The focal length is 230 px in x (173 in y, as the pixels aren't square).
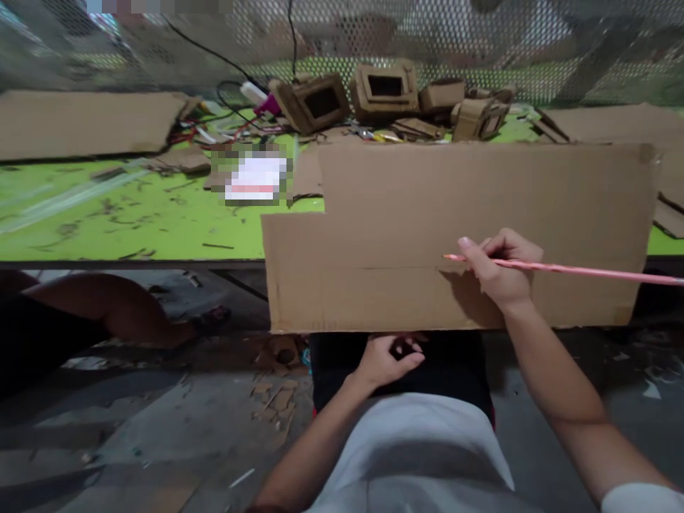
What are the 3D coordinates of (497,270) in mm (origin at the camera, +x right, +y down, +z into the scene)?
(139, 17, 180)

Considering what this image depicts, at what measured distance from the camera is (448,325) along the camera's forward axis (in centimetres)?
26.2

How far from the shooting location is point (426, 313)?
265mm

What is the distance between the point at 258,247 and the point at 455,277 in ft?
0.82

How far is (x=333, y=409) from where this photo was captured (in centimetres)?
30.2

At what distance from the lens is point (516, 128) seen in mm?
465

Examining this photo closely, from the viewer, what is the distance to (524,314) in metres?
0.20

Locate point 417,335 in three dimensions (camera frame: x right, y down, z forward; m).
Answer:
(0.109, 0.152, 0.308)

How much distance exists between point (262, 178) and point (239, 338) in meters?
1.00

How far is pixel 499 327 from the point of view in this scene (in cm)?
24.9

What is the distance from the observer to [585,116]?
0.41 m

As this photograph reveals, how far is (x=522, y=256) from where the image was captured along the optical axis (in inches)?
6.90

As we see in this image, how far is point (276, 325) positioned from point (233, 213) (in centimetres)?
22.5

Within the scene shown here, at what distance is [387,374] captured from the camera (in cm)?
26.9

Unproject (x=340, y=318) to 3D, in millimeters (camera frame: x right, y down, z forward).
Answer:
(1, 102, 288)
